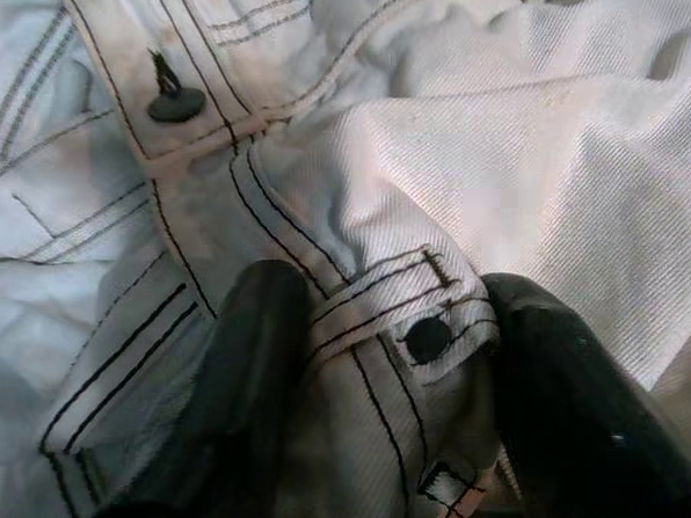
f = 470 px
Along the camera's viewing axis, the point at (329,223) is 9.4 cm out.
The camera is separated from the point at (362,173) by 9.3 cm.
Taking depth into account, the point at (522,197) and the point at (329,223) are 4.6 cm apart.
